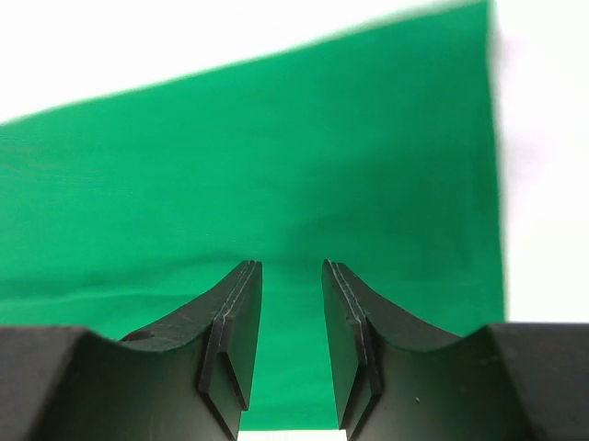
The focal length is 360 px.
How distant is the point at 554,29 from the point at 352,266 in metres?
0.134

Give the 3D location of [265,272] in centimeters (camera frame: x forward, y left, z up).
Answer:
(20.2, 1.5, -3.0)

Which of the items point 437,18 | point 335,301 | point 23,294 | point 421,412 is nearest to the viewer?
point 421,412

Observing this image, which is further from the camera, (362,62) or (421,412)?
(362,62)

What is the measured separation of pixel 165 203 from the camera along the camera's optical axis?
0.197 metres

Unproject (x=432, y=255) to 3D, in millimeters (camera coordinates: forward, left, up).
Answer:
(184, -71, -19)

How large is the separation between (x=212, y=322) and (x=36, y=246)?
19.7 centimetres

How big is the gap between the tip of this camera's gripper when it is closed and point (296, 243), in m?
0.045

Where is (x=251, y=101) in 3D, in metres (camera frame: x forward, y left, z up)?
(0.171, 0.019, 0.056)

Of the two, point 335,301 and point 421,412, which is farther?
point 335,301

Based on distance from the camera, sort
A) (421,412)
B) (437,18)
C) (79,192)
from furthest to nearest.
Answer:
(79,192) → (437,18) → (421,412)

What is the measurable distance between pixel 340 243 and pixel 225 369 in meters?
0.113

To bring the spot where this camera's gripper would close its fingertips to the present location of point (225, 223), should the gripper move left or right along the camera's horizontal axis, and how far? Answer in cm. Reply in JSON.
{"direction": "left", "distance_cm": 3.3}

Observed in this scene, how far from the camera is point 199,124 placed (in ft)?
0.588

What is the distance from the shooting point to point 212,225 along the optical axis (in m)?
0.196

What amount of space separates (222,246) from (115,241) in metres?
0.065

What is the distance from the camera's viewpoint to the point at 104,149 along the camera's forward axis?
192 mm

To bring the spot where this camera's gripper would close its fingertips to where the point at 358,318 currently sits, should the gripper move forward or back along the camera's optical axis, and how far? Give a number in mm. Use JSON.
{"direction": "back", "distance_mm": 64}

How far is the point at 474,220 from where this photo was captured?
17.4 cm

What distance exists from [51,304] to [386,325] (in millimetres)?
238

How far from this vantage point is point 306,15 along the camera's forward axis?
15.6cm

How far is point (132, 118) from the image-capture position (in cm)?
18.3

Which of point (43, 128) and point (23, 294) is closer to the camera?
point (43, 128)

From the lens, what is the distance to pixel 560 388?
1.19 inches

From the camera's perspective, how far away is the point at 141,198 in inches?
7.80

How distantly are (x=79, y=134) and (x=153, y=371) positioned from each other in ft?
0.607

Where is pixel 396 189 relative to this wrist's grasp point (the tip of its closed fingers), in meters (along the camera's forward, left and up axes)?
(0.026, -0.053, 0.033)
